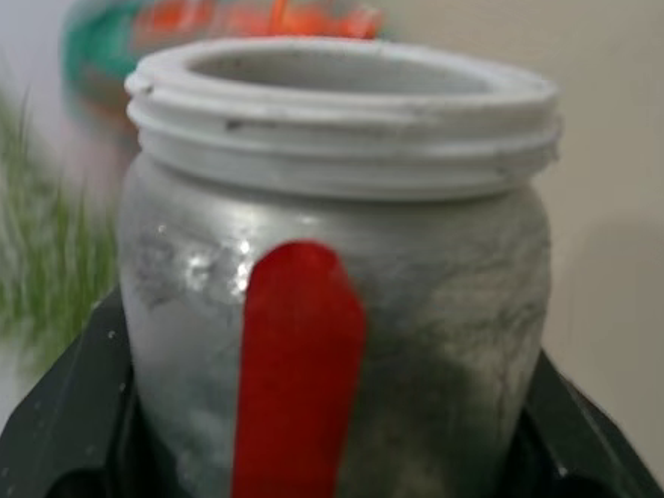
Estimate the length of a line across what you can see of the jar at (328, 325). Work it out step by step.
Real span ≈ 4.3 cm
Edge pixels: (129, 325), (542, 325)
Span in the image = 542 - 129 = 413 px
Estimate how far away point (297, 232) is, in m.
0.055
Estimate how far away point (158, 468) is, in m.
0.066
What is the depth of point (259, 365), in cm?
5.6
